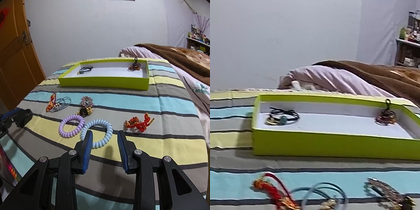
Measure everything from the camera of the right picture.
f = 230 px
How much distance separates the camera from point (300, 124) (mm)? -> 369 mm
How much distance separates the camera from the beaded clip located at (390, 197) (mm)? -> 224 mm
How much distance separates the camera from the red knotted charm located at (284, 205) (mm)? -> 192 mm
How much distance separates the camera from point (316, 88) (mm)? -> 799 mm
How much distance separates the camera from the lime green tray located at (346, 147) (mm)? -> 285 mm
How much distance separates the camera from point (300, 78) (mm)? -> 842 mm
